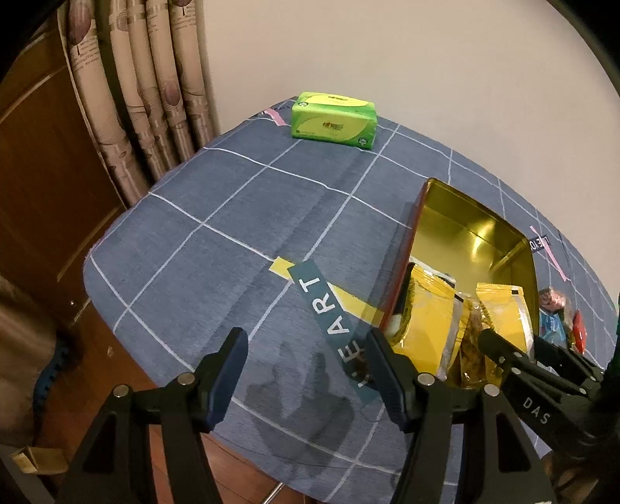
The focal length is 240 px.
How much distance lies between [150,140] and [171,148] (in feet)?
0.33

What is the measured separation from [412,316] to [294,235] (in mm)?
140

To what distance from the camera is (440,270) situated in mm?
233

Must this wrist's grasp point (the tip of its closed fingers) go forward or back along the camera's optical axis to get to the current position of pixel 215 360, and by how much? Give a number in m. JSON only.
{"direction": "back", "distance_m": 0.050}

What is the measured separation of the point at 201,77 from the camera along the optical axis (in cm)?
51.5

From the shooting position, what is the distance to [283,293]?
209 mm

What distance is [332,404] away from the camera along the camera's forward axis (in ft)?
0.54

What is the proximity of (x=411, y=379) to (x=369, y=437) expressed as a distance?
124 mm

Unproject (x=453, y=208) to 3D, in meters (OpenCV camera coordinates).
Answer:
(0.192, -0.076, 0.261)

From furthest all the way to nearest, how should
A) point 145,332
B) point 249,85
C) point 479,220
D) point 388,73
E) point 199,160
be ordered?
point 249,85
point 388,73
point 199,160
point 479,220
point 145,332

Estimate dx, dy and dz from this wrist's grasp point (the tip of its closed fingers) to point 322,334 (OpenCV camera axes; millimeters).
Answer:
(14, 21, 62)

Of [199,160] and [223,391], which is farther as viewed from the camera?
[199,160]

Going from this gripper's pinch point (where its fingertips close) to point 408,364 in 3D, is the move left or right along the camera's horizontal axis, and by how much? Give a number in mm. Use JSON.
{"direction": "right", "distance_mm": 39}

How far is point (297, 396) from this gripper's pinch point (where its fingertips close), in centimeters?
7.4

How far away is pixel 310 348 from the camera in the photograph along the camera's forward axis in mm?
186

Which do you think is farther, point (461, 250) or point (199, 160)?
point (199, 160)

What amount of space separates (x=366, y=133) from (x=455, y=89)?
24.5 centimetres

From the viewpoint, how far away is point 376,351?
0.09 meters

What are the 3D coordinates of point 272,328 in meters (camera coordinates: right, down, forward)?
(-0.028, 0.051, 0.192)

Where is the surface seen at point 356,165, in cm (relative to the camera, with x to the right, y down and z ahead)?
(7.3, -14.8, 31.7)

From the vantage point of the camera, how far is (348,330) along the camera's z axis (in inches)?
7.74

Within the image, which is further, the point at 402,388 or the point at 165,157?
the point at 165,157

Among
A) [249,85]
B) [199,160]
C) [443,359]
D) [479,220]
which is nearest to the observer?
[443,359]

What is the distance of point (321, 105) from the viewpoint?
0.30 metres

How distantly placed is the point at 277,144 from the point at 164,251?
23.6 cm

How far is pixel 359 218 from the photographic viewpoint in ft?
0.86

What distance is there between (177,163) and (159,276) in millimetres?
648
